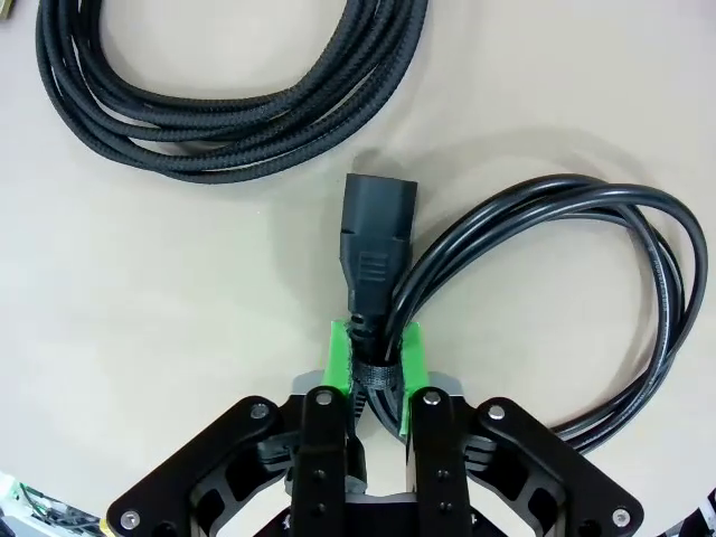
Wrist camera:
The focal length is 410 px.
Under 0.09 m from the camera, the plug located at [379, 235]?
no
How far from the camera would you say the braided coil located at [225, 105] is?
0.119 m
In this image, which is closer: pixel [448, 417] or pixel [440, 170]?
pixel [448, 417]
